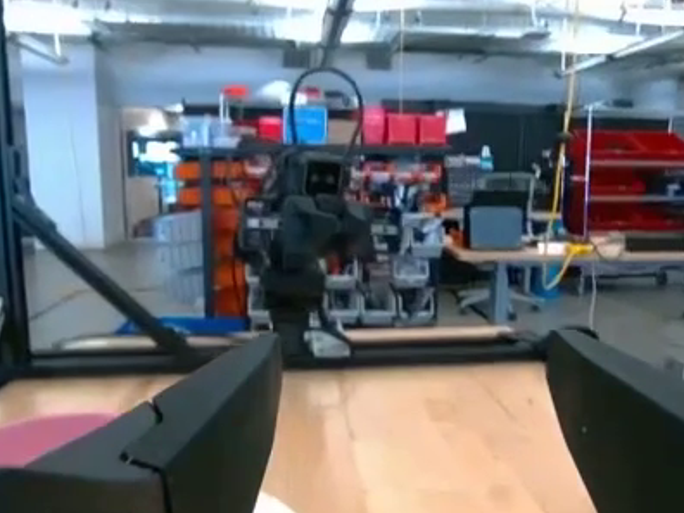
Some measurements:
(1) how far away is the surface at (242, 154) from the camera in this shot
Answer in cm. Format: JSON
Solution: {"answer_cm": 257.4}
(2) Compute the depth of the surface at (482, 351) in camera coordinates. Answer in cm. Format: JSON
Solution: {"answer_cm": 78.3}
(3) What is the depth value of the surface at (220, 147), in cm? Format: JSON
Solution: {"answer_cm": 266.0}
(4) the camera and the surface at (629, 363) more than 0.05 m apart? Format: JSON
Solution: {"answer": true}
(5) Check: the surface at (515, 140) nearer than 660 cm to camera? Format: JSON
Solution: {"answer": true}
